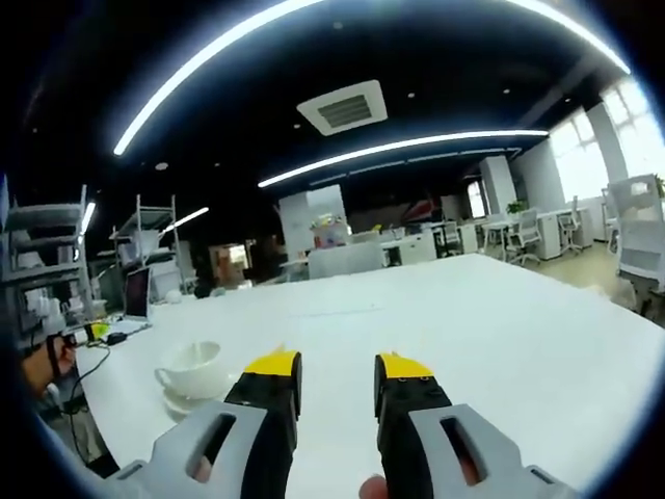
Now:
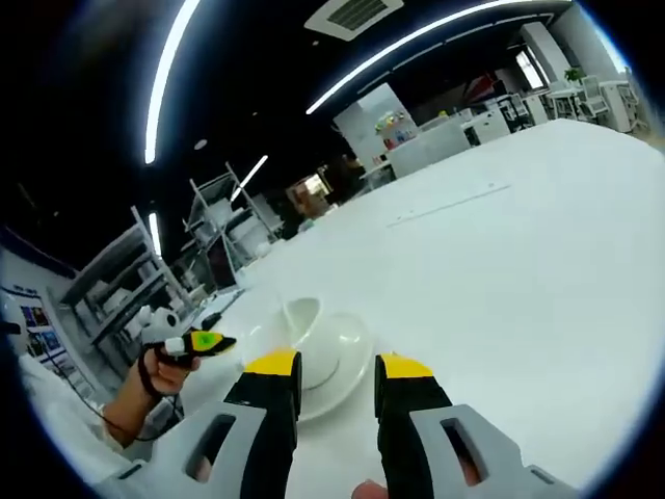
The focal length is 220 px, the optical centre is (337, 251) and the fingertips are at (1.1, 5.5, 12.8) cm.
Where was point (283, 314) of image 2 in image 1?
[193, 349]
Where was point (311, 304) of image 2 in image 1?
[214, 348]
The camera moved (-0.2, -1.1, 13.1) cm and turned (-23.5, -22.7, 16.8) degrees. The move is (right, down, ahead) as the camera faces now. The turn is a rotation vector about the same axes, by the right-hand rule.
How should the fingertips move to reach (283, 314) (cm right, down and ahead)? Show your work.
Match in image 1: (193, 349)
Lens distortion: too large to triangulate
Estimated depth ≈ 23.0 cm
Right of the camera ≈ -6.0 cm
Down from the camera ≈ 6.9 cm
Offset = (right, down, depth) − fingertips = (-6.0, 6.9, 23.0) − (1.1, 5.5, 12.8) = (-7.1, 1.4, 10.2) cm
Is that point where the fingertips would close? no
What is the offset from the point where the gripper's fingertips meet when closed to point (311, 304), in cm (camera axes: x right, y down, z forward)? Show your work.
Match in image 1: (214, 348)
Lens distortion: too large to triangulate
Estimated depth ≈ 20.8 cm
Right of the camera ≈ -2.6 cm
Down from the camera ≈ 5.1 cm
Offset = (right, down, depth) − fingertips = (-2.6, 5.1, 20.8) − (1.1, 5.5, 12.8) = (-3.7, -0.4, 8.0) cm
Is that point where the fingertips would close? no
